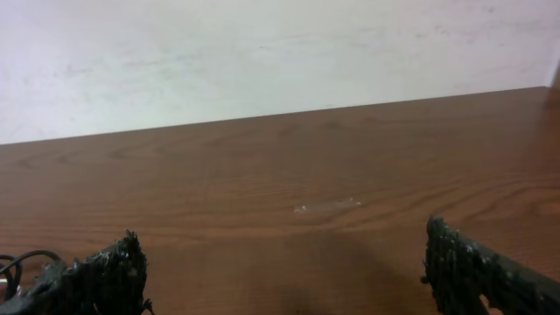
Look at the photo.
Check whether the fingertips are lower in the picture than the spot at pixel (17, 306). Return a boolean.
False.
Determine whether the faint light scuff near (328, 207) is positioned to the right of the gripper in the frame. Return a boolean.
True
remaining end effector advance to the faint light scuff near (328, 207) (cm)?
22.1 cm.
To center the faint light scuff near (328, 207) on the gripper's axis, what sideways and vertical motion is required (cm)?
6.1 cm to the right; 13.2 cm down.
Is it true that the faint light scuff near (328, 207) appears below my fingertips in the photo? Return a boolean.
False.
